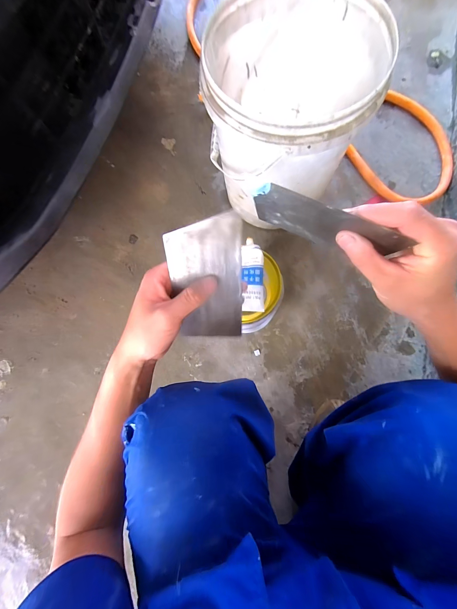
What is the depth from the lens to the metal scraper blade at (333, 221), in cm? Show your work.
Opposite edges: (254, 197), (402, 253)
Real span across the view ~ 14.3 cm
Apparent span = sqrt((402 - 254)**2 + (253 - 197)**2) = 158 px
Focal length ~ 260 px
Depth = focal length * real span / apparent span = 260 * 14.3 / 158 = 23.5 cm
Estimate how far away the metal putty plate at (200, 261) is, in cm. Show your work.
Opposite edges: (211, 216), (211, 336)
Real span across the view ~ 12.8 cm
Apparent span = 336 - 216 = 120 px
Depth = focal length * real span / apparent span = 260 * 12.8 / 120 = 27.7 cm
